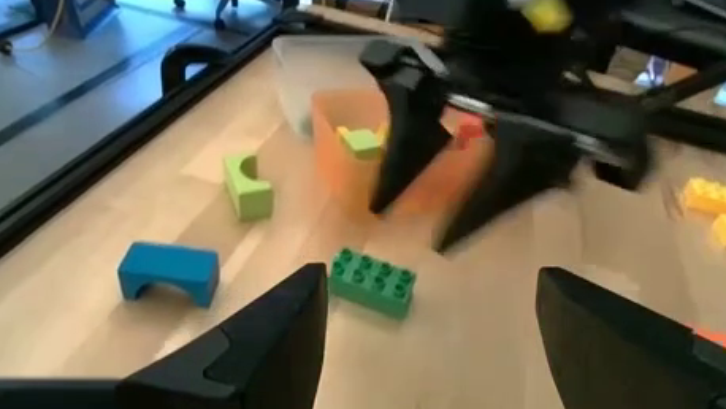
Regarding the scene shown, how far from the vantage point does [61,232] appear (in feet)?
1.332

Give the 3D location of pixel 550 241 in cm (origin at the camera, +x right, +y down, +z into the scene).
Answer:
(17.5, 3.5, 47.4)

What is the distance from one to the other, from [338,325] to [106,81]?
8.070ft

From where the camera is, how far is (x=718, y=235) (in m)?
0.510

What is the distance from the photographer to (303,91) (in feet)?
1.728

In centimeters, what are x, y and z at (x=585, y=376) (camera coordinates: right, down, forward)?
(3.7, 2.8, 8.4)

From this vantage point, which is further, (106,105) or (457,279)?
(106,105)

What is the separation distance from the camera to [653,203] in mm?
546

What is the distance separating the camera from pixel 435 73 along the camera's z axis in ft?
0.990

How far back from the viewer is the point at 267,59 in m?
0.698

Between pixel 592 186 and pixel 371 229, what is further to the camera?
pixel 592 186

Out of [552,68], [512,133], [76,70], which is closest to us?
[512,133]

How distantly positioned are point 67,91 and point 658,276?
2.507 metres

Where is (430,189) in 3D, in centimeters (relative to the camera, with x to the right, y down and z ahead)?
(6.2, -1.4, 47.0)

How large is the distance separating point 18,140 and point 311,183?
1.964 meters

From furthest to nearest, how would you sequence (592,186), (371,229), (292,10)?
(292,10) > (592,186) > (371,229)

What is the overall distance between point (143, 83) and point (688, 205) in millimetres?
2439

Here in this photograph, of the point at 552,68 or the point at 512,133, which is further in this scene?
the point at 552,68

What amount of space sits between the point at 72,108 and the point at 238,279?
86.45 inches

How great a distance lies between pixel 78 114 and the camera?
7.111 ft

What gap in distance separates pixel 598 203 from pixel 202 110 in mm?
442

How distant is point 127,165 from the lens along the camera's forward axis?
0.483 metres

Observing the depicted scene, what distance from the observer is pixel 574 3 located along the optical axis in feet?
0.850
